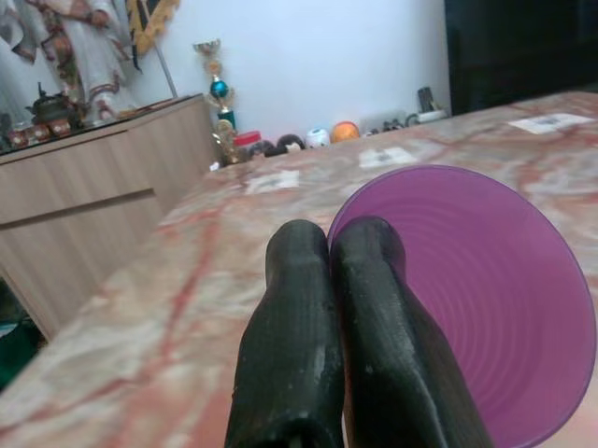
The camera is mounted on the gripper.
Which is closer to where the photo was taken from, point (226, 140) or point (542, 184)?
Point (542, 184)
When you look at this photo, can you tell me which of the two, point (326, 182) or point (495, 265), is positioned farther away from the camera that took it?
Point (326, 182)
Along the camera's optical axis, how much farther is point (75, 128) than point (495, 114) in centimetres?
Around 23 centimetres
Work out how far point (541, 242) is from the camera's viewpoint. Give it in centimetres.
Around 11 centimetres
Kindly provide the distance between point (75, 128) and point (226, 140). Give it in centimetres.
Around 47 centimetres
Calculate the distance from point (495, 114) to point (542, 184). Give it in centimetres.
Around 41 centimetres
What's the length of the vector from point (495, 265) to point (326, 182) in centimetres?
Around 53 centimetres
